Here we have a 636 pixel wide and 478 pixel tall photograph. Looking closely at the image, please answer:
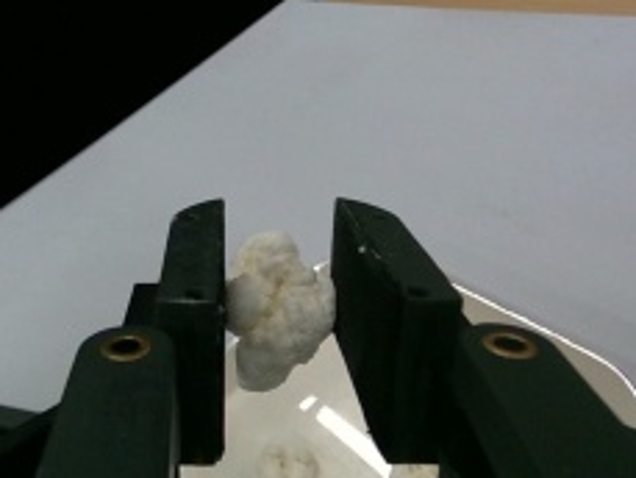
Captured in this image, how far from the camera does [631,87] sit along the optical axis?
342 mm

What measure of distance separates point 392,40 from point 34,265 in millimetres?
326

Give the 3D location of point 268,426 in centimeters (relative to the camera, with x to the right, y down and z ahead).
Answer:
(-2.2, 8.0, 26.1)

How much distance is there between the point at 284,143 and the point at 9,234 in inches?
9.78

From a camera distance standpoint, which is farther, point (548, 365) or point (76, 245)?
point (76, 245)

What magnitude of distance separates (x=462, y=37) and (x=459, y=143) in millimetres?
127

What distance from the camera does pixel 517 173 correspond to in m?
0.325

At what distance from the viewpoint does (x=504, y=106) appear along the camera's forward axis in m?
0.369

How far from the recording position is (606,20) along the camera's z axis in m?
0.394

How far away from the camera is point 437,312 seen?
7.4cm

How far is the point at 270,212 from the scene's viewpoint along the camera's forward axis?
375mm

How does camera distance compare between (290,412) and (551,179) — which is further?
(551,179)

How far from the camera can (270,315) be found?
9.2 centimetres

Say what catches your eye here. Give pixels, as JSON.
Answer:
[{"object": "tray", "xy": [581, 365]}]

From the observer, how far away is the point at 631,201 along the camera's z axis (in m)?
0.288

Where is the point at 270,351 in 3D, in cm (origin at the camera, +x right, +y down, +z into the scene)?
(-0.7, 1.7, 9.0)

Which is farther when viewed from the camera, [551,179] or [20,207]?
[20,207]

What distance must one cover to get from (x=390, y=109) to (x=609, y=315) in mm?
205
